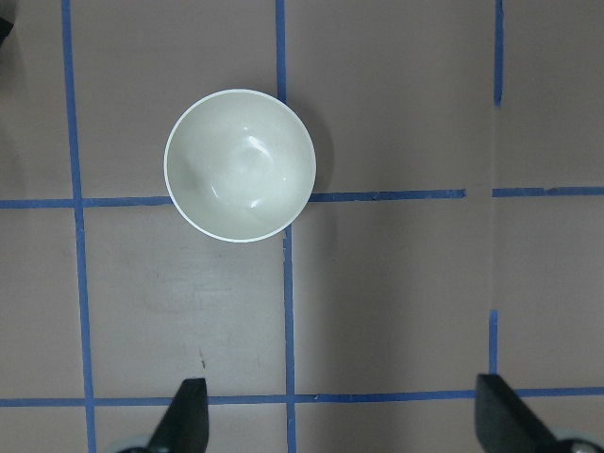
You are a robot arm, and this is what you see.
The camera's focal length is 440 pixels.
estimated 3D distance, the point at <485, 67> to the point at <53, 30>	49 cm
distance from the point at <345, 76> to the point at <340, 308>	27 cm
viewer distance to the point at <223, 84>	50 cm
